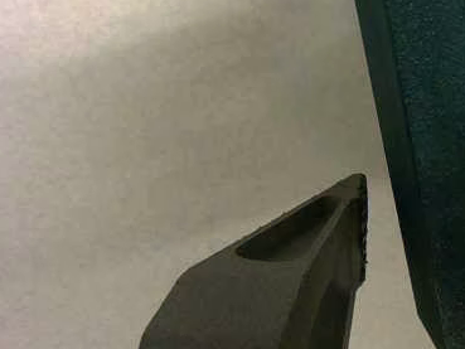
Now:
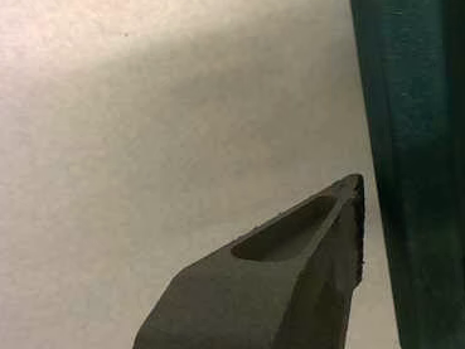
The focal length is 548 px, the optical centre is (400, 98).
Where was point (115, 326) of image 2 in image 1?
[68, 287]
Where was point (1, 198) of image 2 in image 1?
out of view
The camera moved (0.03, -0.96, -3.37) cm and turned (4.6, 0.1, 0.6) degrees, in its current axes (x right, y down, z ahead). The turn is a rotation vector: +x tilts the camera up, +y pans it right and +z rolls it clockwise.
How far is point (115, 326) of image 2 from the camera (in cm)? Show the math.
Match in image 1: (68, 287)
Lens distortion: small
Without the rotation = (68, 287) rotated by (-4.6, -0.1, -0.6) degrees = (58, 342)
Disparity in x = 58 − 115 = -57 px
Pixels from centre = 58 − 400 = -342 px
Depth = (focal length × move right − pixels from centre × move ahead) ÷ disparity = (548 × 0.03 − (-342) × (-3.37)) ÷ (-57) = (16.44 − 1152.54) ÷ (-57) = -1136.1 ÷ (-57) = 19.9 cm
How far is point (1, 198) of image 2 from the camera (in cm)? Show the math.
Match in image 1: out of view, so can't triangulate
Depth by eye ≈ 17.5 cm
